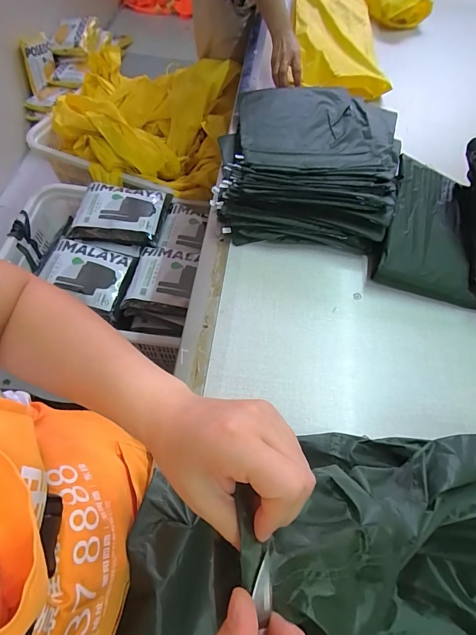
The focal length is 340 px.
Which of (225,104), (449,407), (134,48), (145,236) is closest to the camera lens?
(449,407)

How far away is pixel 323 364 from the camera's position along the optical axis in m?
0.53

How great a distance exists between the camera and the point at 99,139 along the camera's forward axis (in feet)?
4.03

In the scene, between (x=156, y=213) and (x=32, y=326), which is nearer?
(x=32, y=326)

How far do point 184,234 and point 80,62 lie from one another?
140.6 centimetres

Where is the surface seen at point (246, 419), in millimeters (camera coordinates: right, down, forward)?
(4, 55, 186)

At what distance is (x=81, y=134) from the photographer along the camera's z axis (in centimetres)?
125.9

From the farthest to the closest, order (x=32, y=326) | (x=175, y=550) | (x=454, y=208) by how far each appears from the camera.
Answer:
(x=454, y=208), (x=175, y=550), (x=32, y=326)

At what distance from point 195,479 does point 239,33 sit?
159.8 centimetres

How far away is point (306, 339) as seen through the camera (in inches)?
21.79

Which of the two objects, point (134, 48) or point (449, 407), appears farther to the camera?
point (134, 48)

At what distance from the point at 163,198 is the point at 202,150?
0.34 meters

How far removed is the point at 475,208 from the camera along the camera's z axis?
616mm

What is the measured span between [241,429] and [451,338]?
1.731ft

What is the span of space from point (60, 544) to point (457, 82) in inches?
63.89

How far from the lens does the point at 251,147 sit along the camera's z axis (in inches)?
28.33

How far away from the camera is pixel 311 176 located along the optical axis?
62.9 centimetres

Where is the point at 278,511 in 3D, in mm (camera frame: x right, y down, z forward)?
(19, 93, 165)

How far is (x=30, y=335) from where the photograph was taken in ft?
0.92

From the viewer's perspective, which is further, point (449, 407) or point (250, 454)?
point (449, 407)

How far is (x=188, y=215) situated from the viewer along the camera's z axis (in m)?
1.20

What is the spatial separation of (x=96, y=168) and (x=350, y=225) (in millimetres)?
1057

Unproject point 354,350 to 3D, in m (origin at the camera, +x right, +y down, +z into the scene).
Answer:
(0.187, 0.053, 0.547)
